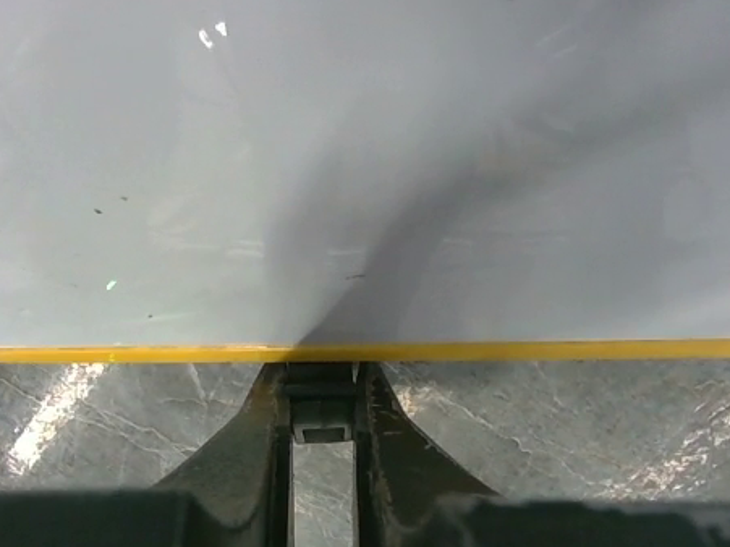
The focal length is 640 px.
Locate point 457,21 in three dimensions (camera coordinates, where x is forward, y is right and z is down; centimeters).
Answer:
(12.5, 1.8, -4.9)

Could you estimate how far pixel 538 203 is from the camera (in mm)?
137

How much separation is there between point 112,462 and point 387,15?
0.447 ft

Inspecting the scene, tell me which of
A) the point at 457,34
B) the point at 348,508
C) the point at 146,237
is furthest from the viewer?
the point at 348,508

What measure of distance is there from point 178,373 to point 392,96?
8.6 cm

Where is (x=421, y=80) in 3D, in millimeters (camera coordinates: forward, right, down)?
(129, 11, -39)

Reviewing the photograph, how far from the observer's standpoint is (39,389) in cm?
16.8

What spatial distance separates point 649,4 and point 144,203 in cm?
11.1

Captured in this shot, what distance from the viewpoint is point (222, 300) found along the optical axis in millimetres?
150

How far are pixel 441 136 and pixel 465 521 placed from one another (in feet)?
0.351

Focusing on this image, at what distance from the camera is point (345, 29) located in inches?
4.98

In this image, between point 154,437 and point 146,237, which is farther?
point 154,437

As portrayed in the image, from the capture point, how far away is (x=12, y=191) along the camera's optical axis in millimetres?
145

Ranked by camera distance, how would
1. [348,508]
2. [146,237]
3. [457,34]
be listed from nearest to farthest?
[457,34]
[146,237]
[348,508]

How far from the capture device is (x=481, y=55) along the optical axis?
12.7cm

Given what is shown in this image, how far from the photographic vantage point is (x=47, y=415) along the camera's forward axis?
170 mm

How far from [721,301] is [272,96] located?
0.105 metres

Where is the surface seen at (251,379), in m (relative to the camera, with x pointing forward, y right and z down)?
(0.158, -0.029, 0.027)

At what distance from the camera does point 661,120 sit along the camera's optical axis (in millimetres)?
129

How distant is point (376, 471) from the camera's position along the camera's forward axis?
0.284 feet

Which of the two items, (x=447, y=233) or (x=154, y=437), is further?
(x=154, y=437)

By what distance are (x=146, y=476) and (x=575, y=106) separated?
0.472 ft

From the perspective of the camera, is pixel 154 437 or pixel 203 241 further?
pixel 154 437
